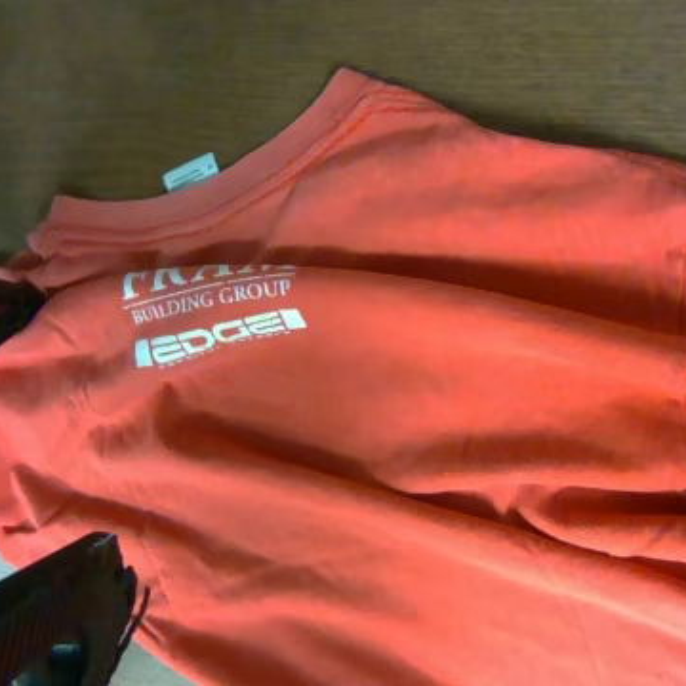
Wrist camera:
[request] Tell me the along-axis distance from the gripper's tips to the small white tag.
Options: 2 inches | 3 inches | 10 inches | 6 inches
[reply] 10 inches
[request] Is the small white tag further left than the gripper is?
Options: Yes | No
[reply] Yes
